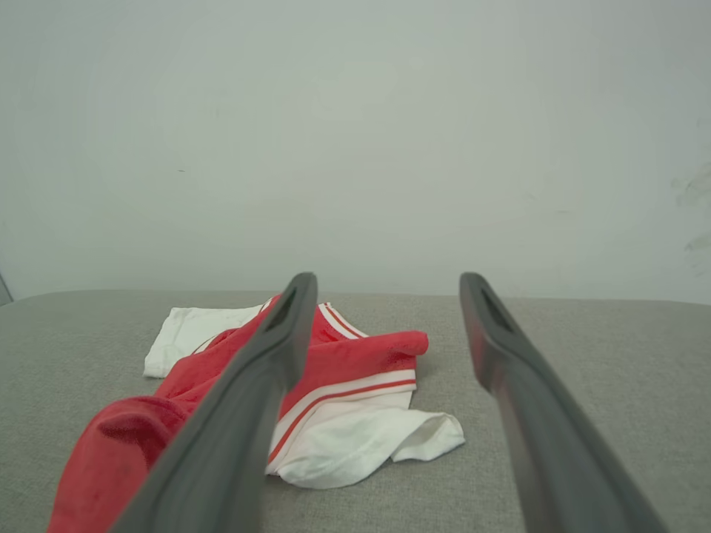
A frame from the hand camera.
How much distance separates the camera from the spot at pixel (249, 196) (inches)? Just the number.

26.0

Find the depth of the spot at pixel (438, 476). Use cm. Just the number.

23.0

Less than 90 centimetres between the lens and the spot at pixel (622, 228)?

yes

